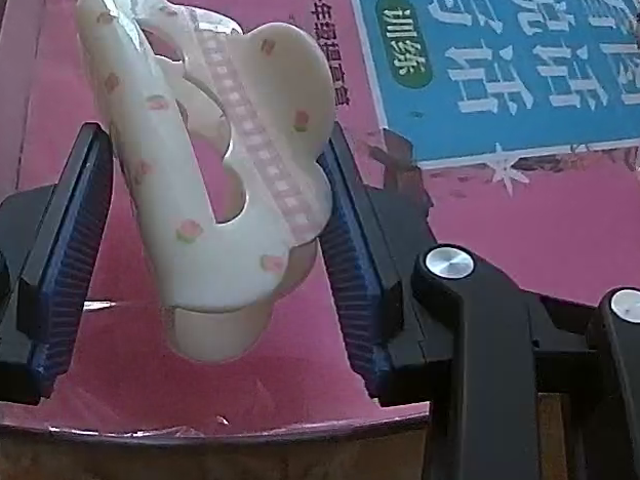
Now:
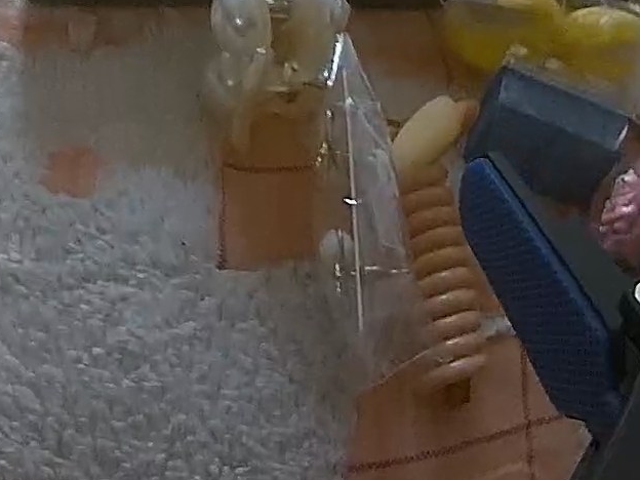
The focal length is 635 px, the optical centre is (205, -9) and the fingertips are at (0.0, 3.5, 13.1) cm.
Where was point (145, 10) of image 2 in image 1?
[181, 460]
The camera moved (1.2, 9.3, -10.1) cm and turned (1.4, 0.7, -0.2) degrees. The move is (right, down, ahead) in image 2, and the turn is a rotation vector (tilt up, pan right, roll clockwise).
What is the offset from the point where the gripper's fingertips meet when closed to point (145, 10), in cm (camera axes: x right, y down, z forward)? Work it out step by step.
Same point in image 1: (181, 460)
Lens distortion: too large to triangulate
Estimated depth ≈ 20.0 cm
Right of the camera = (x - centre x) × depth / focal length = (145 - 205) × 20.0 / 635 = -1.9 cm
Down from the camera = (y - centre y) × depth / focal length = (10 - (-9)) × 20.0 / 635 = 0.6 cm
From the fingertips = (right, down, depth) - fingertips = (-1.9, 0.6, 20.0) - (0.0, 3.5, 13.1) = (-1.9, -2.9, 6.9) cm
Would closing now pinch that exact spot? no
